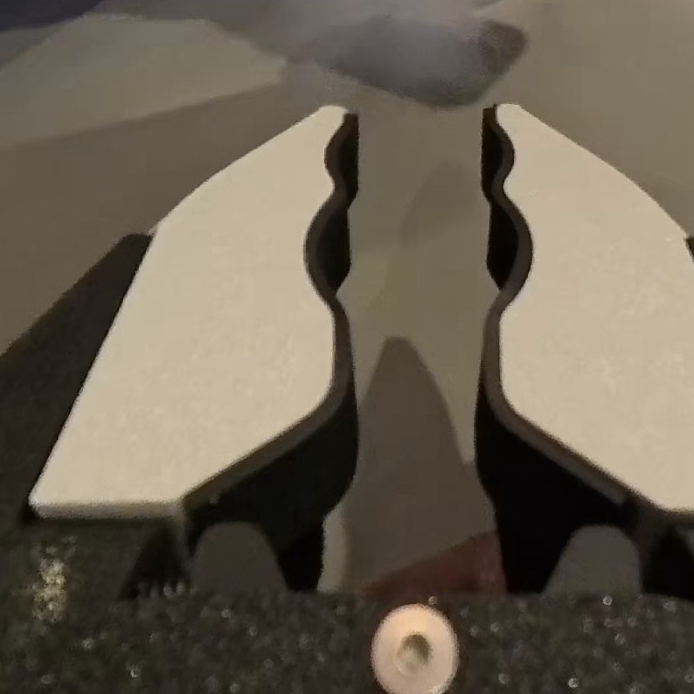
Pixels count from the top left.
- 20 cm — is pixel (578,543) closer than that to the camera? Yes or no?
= yes
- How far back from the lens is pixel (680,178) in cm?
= 20.2
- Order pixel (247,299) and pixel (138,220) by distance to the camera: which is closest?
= pixel (247,299)
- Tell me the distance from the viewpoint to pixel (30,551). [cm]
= 6.8
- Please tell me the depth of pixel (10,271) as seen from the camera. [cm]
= 23.8
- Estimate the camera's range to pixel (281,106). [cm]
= 24.9
